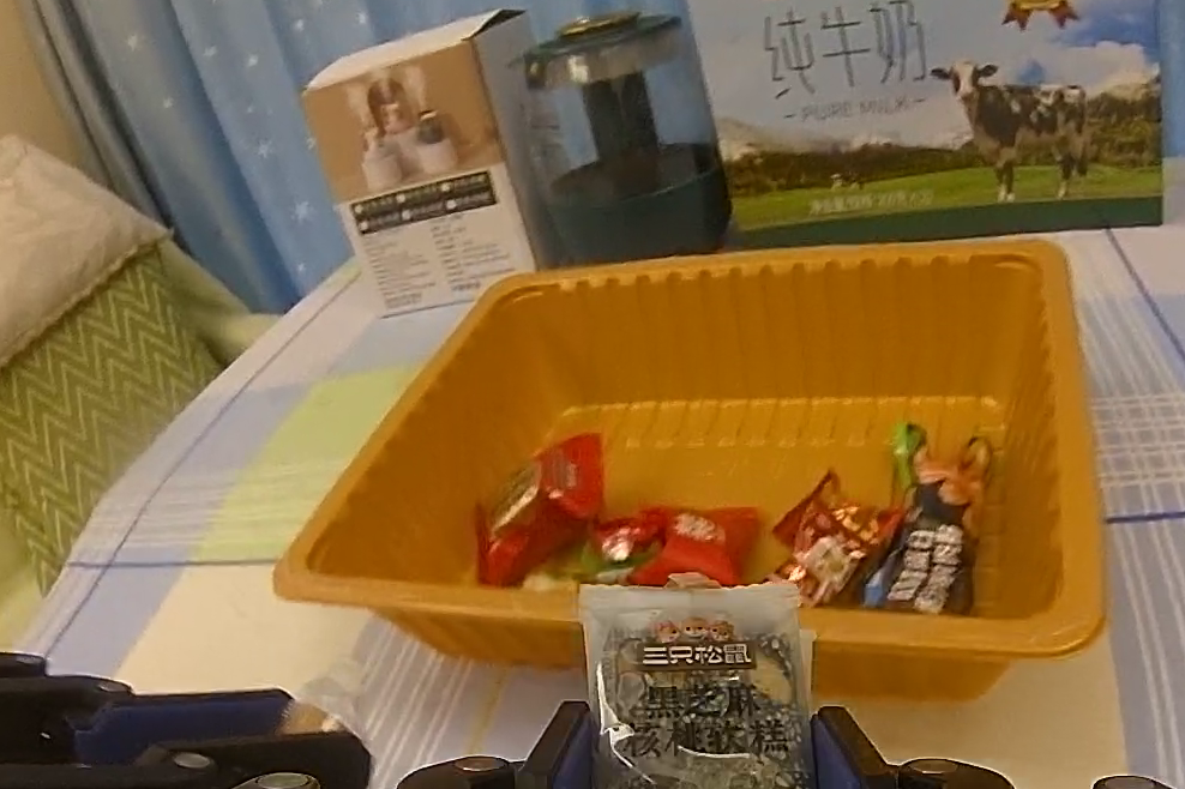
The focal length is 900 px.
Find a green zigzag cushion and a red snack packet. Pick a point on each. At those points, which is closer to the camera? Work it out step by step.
Green zigzag cushion: at (55, 426), depth ≈ 98.9 cm
Red snack packet: at (548, 501), depth ≈ 34.6 cm
Comparison: 34.6 < 98.9
Closer: red snack packet
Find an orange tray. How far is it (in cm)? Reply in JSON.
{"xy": [728, 378], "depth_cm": 41.7}
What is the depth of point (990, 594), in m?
0.296
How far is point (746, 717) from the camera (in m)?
0.137
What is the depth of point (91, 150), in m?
1.226
